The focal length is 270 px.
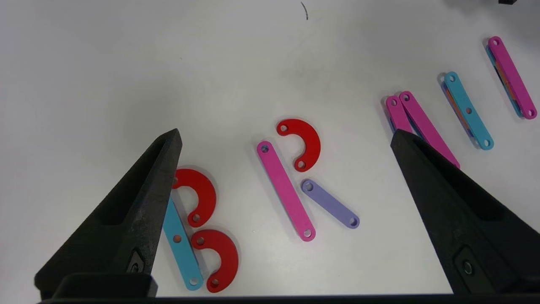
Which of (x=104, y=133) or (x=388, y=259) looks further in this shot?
(x=388, y=259)

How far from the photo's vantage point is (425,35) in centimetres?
39.0

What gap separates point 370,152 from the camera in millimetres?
359

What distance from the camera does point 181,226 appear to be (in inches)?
12.15

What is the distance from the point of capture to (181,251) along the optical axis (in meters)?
0.305

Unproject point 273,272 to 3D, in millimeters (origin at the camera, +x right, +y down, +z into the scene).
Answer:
(7, 148, 327)

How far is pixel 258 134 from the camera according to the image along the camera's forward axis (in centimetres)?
34.4

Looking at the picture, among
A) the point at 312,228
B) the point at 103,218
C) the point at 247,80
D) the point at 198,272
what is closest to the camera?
the point at 103,218

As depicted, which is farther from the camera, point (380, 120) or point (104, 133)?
point (380, 120)

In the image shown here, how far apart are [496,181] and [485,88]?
0.134 metres

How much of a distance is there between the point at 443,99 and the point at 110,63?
0.446 meters

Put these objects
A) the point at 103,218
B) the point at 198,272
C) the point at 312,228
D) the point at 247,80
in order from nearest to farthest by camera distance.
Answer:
1. the point at 103,218
2. the point at 198,272
3. the point at 312,228
4. the point at 247,80

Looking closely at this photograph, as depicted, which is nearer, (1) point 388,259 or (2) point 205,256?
(2) point 205,256

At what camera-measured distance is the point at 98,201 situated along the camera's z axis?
314 mm

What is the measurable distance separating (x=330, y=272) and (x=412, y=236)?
11.9 cm

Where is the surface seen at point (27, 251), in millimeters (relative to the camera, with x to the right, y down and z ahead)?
(-265, 112, 298)

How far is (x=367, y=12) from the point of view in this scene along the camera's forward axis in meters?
0.383

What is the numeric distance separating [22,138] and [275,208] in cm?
30.6

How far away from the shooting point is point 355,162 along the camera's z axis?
1.165 feet

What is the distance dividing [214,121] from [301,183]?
0.133 m

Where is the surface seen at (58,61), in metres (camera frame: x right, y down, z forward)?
(-0.254, -0.107, 0.327)

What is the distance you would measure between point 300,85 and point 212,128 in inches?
5.01

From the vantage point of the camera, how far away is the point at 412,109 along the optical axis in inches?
14.19
